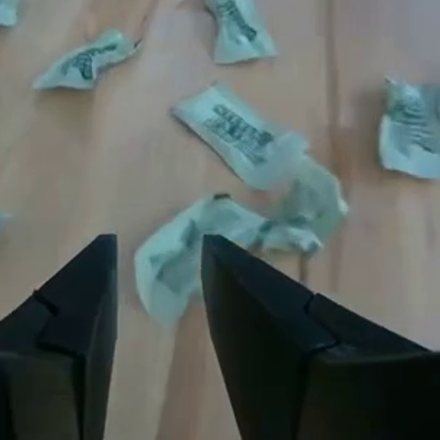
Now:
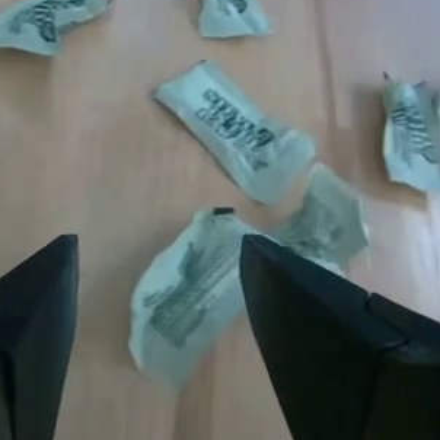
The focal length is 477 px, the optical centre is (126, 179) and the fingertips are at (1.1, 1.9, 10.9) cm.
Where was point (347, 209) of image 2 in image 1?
[325, 189]
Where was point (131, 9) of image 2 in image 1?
[158, 48]
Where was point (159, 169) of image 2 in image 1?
[173, 167]
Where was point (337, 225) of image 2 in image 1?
[321, 205]
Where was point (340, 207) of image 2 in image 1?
[323, 192]
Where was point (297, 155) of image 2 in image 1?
[291, 151]
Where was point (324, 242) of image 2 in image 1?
[309, 219]
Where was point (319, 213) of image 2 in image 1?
[305, 196]
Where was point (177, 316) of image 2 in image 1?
[177, 272]
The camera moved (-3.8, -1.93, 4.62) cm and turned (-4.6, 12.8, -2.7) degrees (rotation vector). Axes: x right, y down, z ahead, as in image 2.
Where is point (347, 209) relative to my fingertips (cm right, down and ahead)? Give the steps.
In image 1: (325, 189)
Lens distortion: small
Without the rotation = (325, 189) rotated by (4.6, -12.8, 2.7) degrees = (209, 157)
Shift in x = 209 - 347 = -138 px
Pixels from centre = 209 - 126 = 83 px
Depth = (focal length * move right - pixels from centre * move ahead) / shift = (477 * (-3.8) - 83 * 4.62) / (-138) = (-1812.6 - 383.46) / (-138) = -2196.06 / (-138) = 15.9 cm
Right of the camera = (x - centre x) * depth / focal length = (347 - 126) * 15.9 / 477 = 7.4 cm
Down from the camera = (y - centre y) * depth / focal length = (209 - 179) * 15.9 / 477 = 1.0 cm
Offset = (right, down, depth) - fingertips = (7.4, 1.0, 15.9) - (1.1, 1.9, 10.9) = (6.3, -0.9, 5.0) cm
Is that point where the fingertips would close? no
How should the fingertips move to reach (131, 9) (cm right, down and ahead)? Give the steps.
In image 1: (158, 48)
Lens distortion: small
Without the rotation = (158, 48) rotated by (4.6, -12.8, 2.7) degrees = (58, 3)
Shift in x = 58 - 131 = -73 px
Pixels from centre = 58 - 126 = -68 px
Depth = (focal length * move right - pixels from centre * move ahead) / shift = (477 * (-3.8) - (-68) * 4.62) / (-73) = (-1812.6 - (-314.16)) / (-73) = -1498.44 / (-73) = 20.5 cm
Right of the camera = (x - centre x) * depth / focal length = (131 - 126) * 20.5 / 477 = 0.2 cm
Down from the camera = (y - centre y) * depth / focal length = (9 - 179) * 20.5 / 477 = -7.3 cm
Offset = (right, down, depth) - fingertips = (0.2, -7.3, 20.5) - (1.1, 1.9, 10.9) = (-0.9, -9.2, 9.6) cm
Is that point where the fingertips would close? no
